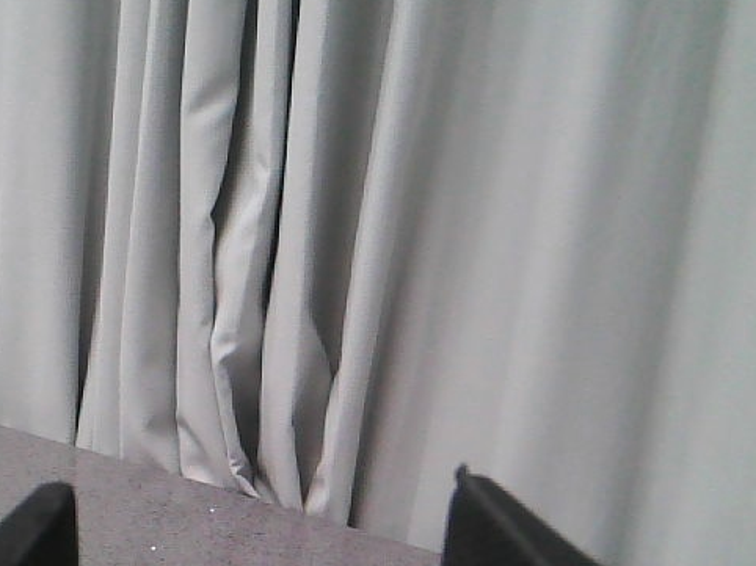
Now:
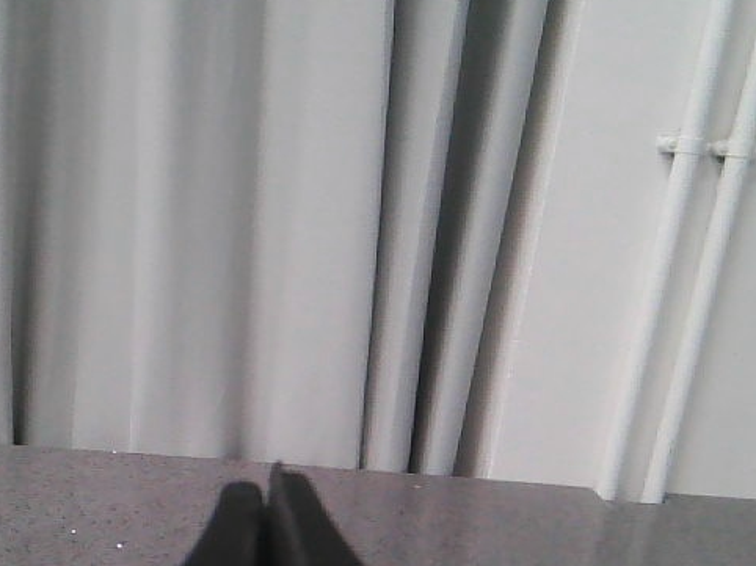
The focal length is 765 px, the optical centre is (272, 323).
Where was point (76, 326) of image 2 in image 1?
[431, 406]
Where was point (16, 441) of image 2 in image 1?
[351, 524]
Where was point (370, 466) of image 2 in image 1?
out of view
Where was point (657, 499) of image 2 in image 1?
out of view
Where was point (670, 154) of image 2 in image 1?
out of view
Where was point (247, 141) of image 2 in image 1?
[677, 209]
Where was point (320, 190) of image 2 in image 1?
out of view
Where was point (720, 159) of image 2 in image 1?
out of view
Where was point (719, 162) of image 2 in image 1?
out of view
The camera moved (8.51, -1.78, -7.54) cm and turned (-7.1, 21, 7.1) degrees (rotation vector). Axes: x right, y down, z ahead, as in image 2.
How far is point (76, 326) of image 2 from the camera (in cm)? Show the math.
In image 1: (431, 406)
Lens distortion: small
Corrected for the turn = (431, 406) rotated by (7.1, -21, -7.1) degrees = (151, 307)
Disparity in x = 151 − 76 = 75 px
Pixels from centre = 151 − 272 = -121 px
Depth = (focal length × move right − pixels from centre × move ahead) / disparity = (765 × 8.51 − (-121) × (-7.54)) / 75 = (6510.15 − 912.34) / 75 = 5597.81 / 75 = 74.6 cm
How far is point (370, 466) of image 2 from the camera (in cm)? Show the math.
In image 1: out of view, so can't triangulate
Estimated depth ≈ 78.8 cm
